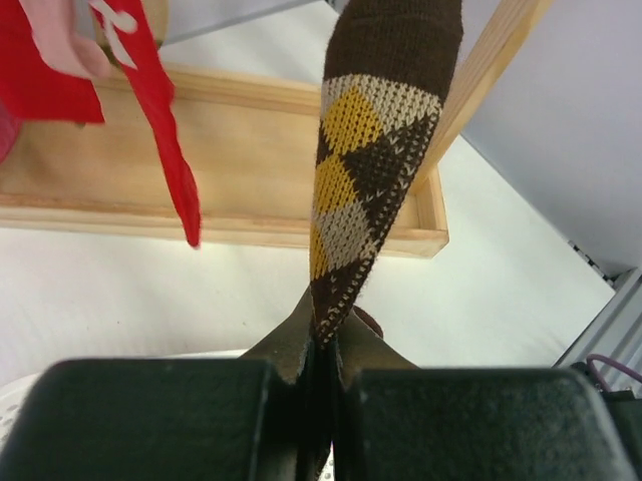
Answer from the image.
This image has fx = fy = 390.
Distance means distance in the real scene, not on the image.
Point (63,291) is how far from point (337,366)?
approx. 444 millimeters
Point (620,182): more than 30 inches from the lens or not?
no
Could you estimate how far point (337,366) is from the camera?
approx. 75 millimeters
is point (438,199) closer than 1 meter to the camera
yes
